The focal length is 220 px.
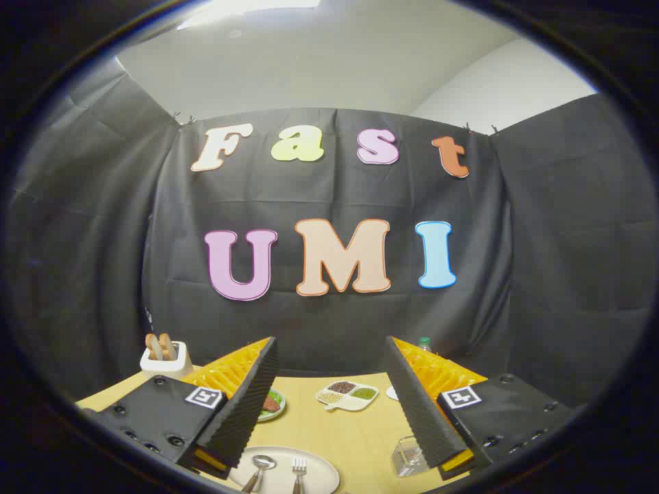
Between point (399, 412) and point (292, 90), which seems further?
point (292, 90)

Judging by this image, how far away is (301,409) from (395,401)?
264 millimetres

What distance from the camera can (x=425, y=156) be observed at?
2.835 ft

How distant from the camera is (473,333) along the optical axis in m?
0.725

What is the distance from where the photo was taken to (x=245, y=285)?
2.540 feet

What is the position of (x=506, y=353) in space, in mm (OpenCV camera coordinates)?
(746, 511, 621)

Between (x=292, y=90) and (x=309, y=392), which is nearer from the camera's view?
(x=309, y=392)

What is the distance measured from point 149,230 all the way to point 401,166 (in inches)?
44.93

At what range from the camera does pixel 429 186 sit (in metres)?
0.844

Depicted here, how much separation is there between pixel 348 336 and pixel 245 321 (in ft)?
1.277

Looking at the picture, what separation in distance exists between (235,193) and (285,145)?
0.311m

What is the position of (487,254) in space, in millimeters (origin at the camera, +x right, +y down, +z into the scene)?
(641, 26, 752)

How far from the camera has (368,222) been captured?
2.689 feet

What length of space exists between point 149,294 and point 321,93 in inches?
76.81

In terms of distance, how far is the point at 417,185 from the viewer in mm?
844

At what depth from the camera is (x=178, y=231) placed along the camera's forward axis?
77.8cm

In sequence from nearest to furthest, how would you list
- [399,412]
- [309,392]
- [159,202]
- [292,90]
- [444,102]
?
[399,412] → [309,392] → [159,202] → [444,102] → [292,90]

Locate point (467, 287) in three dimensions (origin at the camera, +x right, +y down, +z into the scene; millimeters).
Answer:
(547, 178, 758)

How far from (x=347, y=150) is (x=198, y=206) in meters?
0.668

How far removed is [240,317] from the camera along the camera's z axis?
758 mm

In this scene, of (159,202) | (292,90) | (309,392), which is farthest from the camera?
(292,90)

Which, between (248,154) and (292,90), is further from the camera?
(292,90)

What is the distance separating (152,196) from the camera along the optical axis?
781mm
